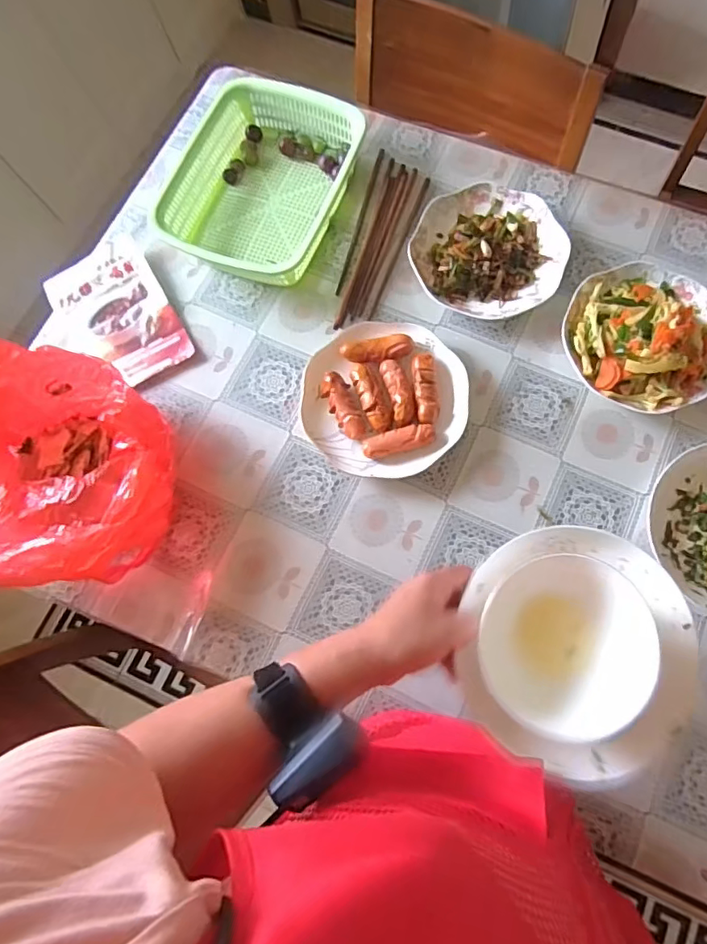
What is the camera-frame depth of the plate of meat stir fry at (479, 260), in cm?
71.2
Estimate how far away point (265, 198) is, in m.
0.70
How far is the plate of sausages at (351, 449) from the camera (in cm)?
65.7
